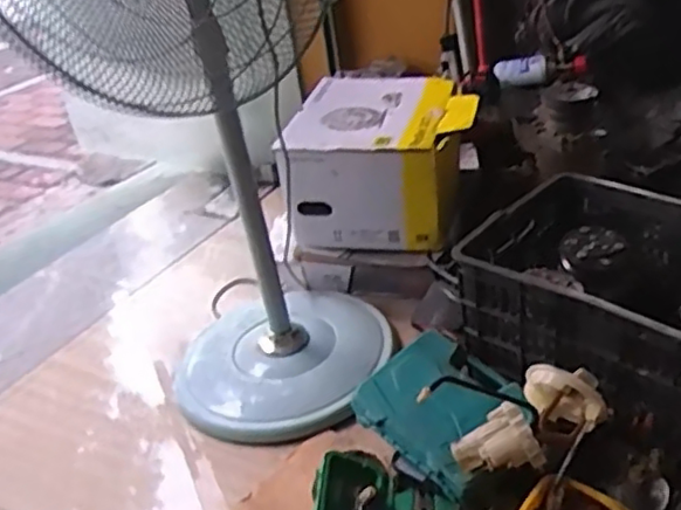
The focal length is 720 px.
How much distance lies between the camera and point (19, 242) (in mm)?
2221

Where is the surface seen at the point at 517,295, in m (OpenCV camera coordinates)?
(0.264, 0.060, 1.050)

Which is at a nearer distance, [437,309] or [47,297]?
[437,309]

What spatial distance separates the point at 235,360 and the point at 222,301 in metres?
0.245

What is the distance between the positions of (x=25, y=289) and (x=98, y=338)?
29.1 centimetres

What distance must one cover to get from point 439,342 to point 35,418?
0.793m

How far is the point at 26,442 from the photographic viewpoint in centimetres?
135.3

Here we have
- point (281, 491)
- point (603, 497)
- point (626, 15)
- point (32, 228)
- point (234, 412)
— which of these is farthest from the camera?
point (32, 228)

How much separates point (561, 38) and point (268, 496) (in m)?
1.159

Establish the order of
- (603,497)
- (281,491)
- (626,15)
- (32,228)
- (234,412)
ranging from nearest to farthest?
(603,497) → (281,491) → (234,412) → (626,15) → (32,228)

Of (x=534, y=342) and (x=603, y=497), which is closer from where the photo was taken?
(x=603, y=497)

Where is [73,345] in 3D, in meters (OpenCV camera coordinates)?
(-0.527, 0.179, 1.509)

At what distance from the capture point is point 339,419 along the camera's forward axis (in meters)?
1.210

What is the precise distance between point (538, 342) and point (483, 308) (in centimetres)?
9.9

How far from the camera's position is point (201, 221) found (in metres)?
1.899

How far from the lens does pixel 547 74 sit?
63.89 inches

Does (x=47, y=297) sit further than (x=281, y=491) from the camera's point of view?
Yes

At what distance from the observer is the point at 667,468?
97.8 cm

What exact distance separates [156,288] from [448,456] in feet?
2.990

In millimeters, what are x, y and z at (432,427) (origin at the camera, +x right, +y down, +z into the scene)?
(132, 247, 1029)

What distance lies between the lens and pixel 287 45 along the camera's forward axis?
0.869m

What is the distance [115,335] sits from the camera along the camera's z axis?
1.557 m

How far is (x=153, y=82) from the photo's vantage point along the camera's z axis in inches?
37.11
